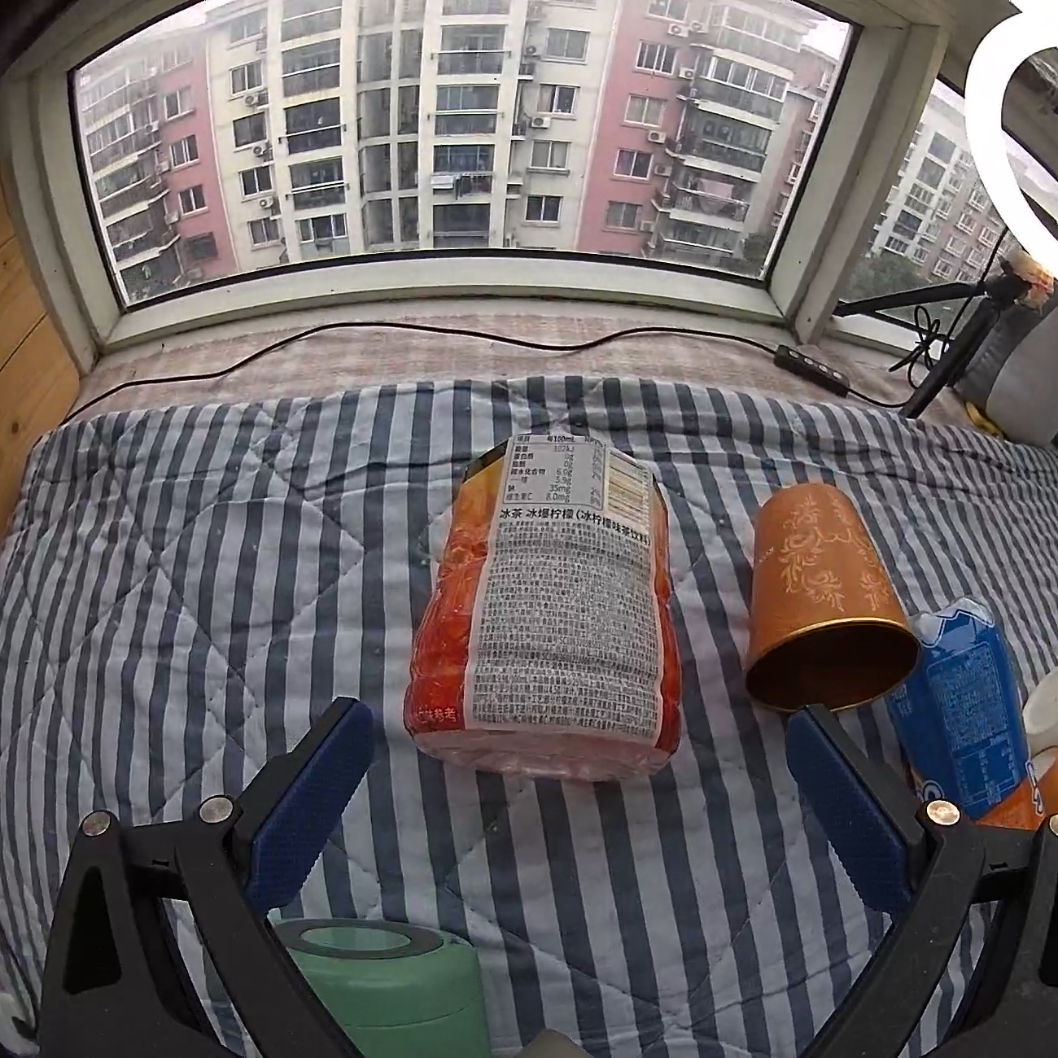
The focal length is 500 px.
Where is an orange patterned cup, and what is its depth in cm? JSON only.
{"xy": [819, 593], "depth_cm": 16.3}
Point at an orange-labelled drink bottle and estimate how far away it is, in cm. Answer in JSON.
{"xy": [545, 618], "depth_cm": 12.6}
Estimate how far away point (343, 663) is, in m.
0.185
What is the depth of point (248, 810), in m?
0.061
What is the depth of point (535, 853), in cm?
15.9
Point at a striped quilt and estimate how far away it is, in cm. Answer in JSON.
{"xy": [171, 587], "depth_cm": 18.5}
